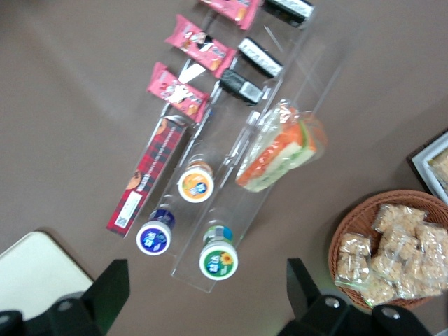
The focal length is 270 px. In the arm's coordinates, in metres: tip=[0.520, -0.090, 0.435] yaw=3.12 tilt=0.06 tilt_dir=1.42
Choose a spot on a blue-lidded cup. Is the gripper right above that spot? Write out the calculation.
Blue-lidded cup: pixel (155, 239)
Going straight down, the gripper lands at: (225, 155)
Error right in the picture: about -0.113 m
Error up in the picture: about -0.111 m
Picture right, in the arm's axes = (cos(yaw), sin(yaw)) = (cos(3.12), sin(3.12)) = (-1.000, 0.022)
Picture up, in the arm's axes = (-sin(yaw), cos(yaw)) = (-0.022, -1.000)
Move = error right * picture right + error up * picture up = -0.113 * (-1.000, 0.022) + (-0.111) * (-0.022, -1.000) = (0.115, 0.109) m
Goal = tip + move = (0.520, -0.090) + (0.115, 0.109) = (0.635, 0.019) m
Length of the move = sqrt(0.115^2 + 0.109^2) = 0.158 m
Lined up (within 0.02 m)? 0.158 >= 0.02, so no
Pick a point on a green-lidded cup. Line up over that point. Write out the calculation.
Green-lidded cup: pixel (218, 261)
Going straight down, the gripper lands at: (225, 155)
Error right in the picture: about -0.006 m
Error up in the picture: about -0.120 m
Picture right, in the arm's axes = (cos(yaw), sin(yaw)) = (cos(3.12), sin(3.12)) = (-1.000, 0.022)
Picture up, in the arm's axes = (-sin(yaw), cos(yaw)) = (-0.022, -1.000)
Move = error right * picture right + error up * picture up = -0.006 * (-1.000, 0.022) + (-0.120) * (-0.022, -1.000) = (0.009, 0.120) m
Goal = tip + move = (0.520, -0.090) + (0.009, 0.120) = (0.529, 0.030) m
Length of the move = sqrt(0.009^2 + 0.120^2) = 0.120 m
Lined up before moving (within 0.02 m)? 0.120 >= 0.02, so no
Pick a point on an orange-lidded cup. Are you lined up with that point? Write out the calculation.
Orange-lidded cup: pixel (194, 185)
Going straight down, the gripper lands at: (225, 155)
Error right in the picture: about -0.044 m
Error up in the picture: about -0.022 m
Picture right, in the arm's axes = (cos(yaw), sin(yaw)) = (cos(3.12), sin(3.12)) = (-1.000, 0.022)
Picture up, in the arm's axes = (-sin(yaw), cos(yaw)) = (-0.022, -1.000)
Move = error right * picture right + error up * picture up = -0.044 * (-1.000, 0.022) + (-0.022) * (-0.022, -1.000) = (0.044, 0.021) m
Goal = tip + move = (0.520, -0.090) + (0.044, 0.021) = (0.564, -0.069) m
Length of the move = sqrt(0.044^2 + 0.021^2) = 0.049 m
Lined up (within 0.02 m)? 0.049 >= 0.02, so no
